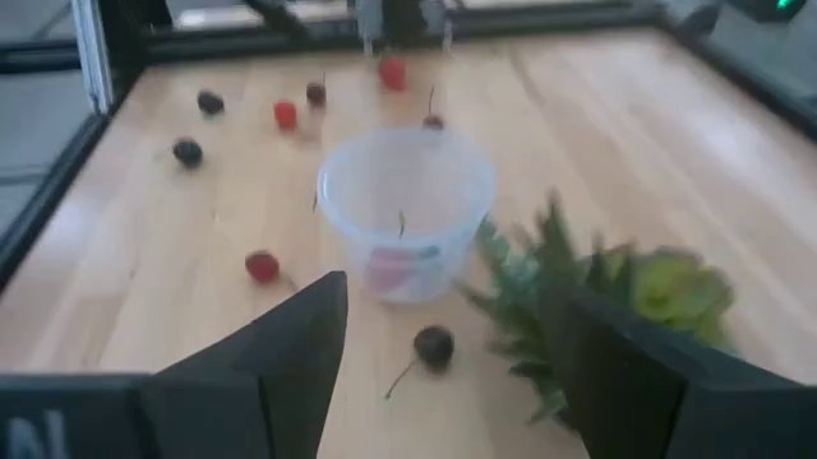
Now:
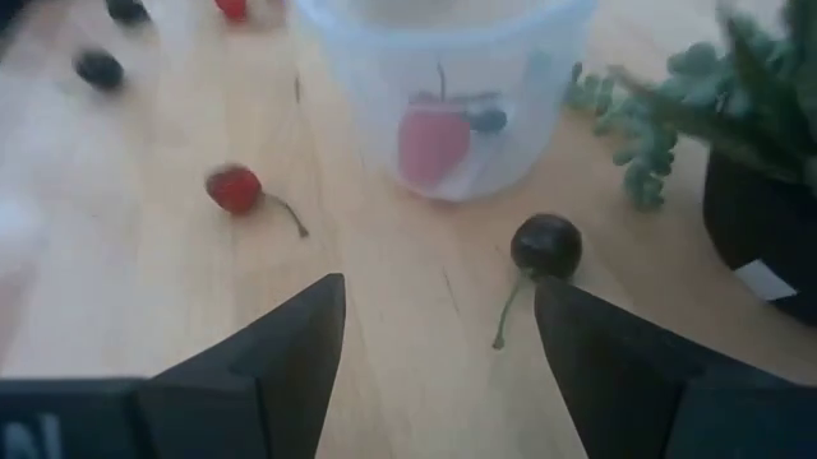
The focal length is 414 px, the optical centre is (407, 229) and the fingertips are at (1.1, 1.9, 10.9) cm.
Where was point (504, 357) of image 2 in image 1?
[388, 405]
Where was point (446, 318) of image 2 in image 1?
[366, 375]
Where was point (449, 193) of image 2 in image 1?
[391, 299]
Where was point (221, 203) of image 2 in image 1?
[251, 273]
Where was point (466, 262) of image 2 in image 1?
[389, 343]
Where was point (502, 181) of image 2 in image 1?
[424, 298]
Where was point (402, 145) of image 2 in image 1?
[370, 265]
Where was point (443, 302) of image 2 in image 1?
[368, 365]
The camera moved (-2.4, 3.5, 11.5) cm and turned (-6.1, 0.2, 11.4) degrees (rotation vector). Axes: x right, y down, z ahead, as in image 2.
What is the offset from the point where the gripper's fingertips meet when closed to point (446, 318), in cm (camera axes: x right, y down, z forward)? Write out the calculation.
Match in image 1: (366, 375)
Lens distortion: small
Without the rotation = (366, 375) rotated by (6.1, -0.2, -11.4) degrees = (390, 332)
Shift in x = 390 - 446 = -56 px
Pixels from centre = 390 - 407 = -17 px
Depth = (focal length · move right - pixels from centre · move ahead) / shift = (414 · (-2.4) - (-17) · 11.5) / (-56) = (-993.6 - (-195.5)) / (-56) = -798.1 / (-56) = 14.3 cm
Right of the camera = (x - centre x) · depth / focal length = (446 - 407) · 14.3 / 414 = 1.3 cm
Down from the camera = (y - centre y) · depth / focal length = (318 - 229) · 14.3 / 414 = 3.1 cm
From the fingertips = (right, down, depth) - fingertips = (1.3, 3.1, 14.3) - (1.1, 1.9, 10.9) = (0.2, 1.2, 3.4) cm
If I closed now, would that point be between the fingertips? no
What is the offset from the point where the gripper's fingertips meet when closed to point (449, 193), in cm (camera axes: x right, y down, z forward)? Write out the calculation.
Match in image 1: (391, 299)
Lens distortion: small
Without the rotation = (391, 299) rotated by (6.1, -0.2, -11.4) degrees = (399, 256)
Shift in y = 256 - 193 = 63 px
Pixels from centre = 256 - 229 = 27 px
Depth = (focal length · move down - pixels from centre · move ahead) / shift = (414 · 3.5 - 27 · 11.5) / 63 = (1449 - 310.5) / 63 = 1138.5 / 63 = 18.1 cm
Right of the camera = (x - centre x) · depth / focal length = (449 - 407) · 18.1 / 414 = 1.8 cm
Down from the camera = (y - centre y) · depth / focal length = (193 - 229) · 18.1 / 414 = -1.6 cm
From the fingertips = (right, down, depth) - fingertips = (1.8, -1.6, 18.1) - (1.1, 1.9, 10.9) = (0.7, -3.5, 7.2) cm
If I closed now, would that point be between the fingertips? no
